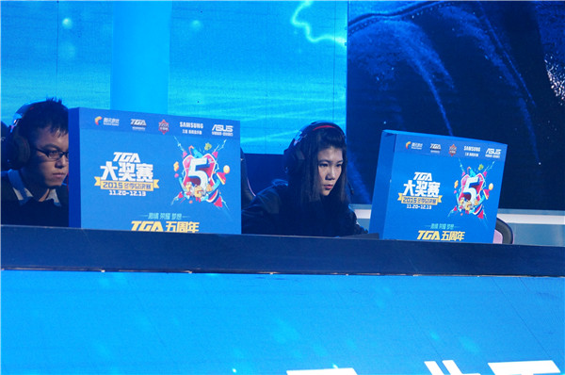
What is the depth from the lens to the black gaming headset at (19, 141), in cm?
485.0
